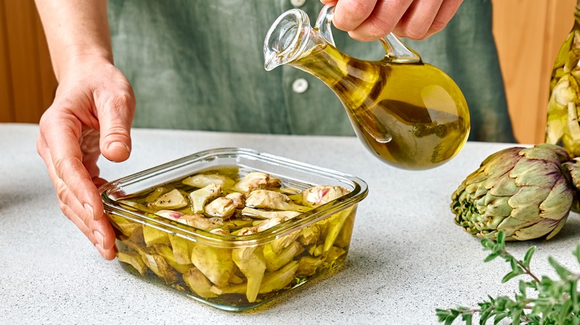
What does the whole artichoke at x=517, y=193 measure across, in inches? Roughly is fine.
3 inches

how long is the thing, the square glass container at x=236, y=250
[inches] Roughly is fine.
7 inches

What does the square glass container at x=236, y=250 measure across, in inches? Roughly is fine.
5 inches

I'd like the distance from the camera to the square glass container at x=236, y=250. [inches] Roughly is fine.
31 inches

